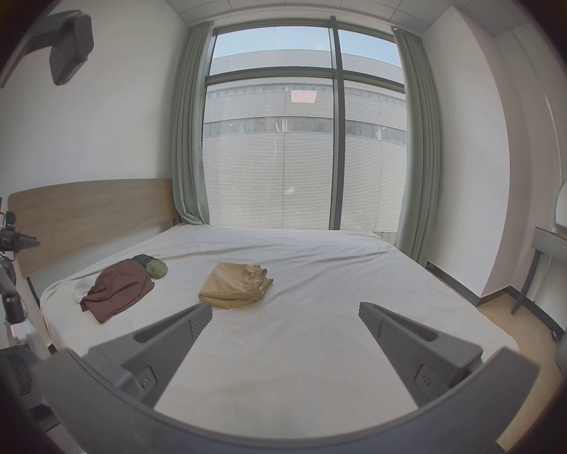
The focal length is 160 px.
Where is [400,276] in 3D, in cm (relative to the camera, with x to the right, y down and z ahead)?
(57.5, 24.5, 65.3)

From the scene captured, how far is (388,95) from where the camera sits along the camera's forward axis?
115.8 centimetres

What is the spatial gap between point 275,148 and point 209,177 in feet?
2.433

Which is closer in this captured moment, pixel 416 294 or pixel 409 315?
pixel 409 315

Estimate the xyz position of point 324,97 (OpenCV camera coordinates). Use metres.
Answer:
(0.419, -1.310, 1.302)

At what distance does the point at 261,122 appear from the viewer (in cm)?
140.2

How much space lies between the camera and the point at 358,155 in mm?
1333

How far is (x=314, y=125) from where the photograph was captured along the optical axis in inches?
54.61

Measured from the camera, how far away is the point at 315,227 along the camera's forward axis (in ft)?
5.328

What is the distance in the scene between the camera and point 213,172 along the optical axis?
1523 millimetres

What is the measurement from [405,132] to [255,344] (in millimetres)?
2023

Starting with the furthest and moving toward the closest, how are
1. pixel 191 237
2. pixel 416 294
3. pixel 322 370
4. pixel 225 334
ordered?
1. pixel 191 237
2. pixel 416 294
3. pixel 225 334
4. pixel 322 370

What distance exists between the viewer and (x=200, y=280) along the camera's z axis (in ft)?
2.038

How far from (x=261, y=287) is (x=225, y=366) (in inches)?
11.90

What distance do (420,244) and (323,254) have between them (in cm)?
122.2

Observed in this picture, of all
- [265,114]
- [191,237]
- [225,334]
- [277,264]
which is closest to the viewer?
[225,334]

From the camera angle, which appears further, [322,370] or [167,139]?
[167,139]

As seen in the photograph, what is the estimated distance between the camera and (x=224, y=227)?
1.457 meters

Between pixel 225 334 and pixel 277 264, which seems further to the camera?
pixel 277 264

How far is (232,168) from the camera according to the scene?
151.6 cm

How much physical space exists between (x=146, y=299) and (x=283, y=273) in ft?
1.930

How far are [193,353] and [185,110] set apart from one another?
185.3 cm

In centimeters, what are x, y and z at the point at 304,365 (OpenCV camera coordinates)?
(4.8, 32.6, 30.1)
